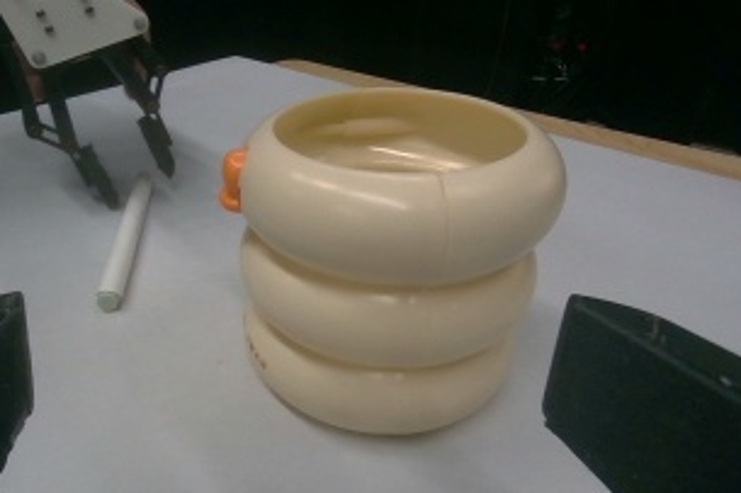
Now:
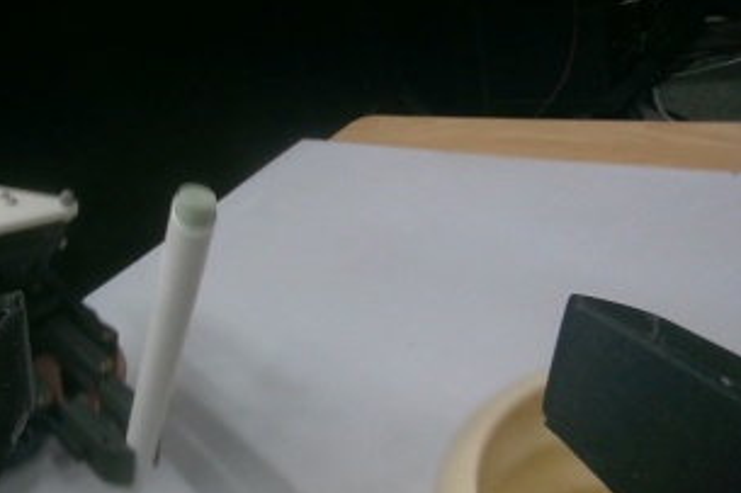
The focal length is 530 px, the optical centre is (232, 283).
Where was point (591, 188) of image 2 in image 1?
hidden
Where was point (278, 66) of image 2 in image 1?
[233, 22]
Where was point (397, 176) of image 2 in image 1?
[305, 91]
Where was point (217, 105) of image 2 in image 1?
[166, 35]
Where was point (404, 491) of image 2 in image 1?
[231, 260]
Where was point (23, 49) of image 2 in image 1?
out of view
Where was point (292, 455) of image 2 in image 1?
[146, 232]
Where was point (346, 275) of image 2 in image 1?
[237, 140]
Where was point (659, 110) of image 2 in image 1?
hidden
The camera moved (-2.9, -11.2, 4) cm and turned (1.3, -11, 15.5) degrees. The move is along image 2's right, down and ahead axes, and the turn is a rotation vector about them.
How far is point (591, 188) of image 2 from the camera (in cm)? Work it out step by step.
Same point in image 1: hidden, so can't triangulate
Depth by eye ~ 36.5 cm
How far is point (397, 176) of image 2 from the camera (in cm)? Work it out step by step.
Same point in image 1: (305, 91)
Lens distortion: small
With the camera's turn undone = (305, 91) rotated by (-1.3, 11, -15.5) degrees = (355, 71)
Disparity in y = 71 - 176 = -105 px
Pixels from centre = 71 - 283 = -212 px
Depth = (focal length * move down - pixels from centre * move ahead) / disparity = (530 * (-11.2) - (-212) * 4) / (-105) = (-5936 - (-848)) / (-105) = -5088 / (-105) = 48.5 cm
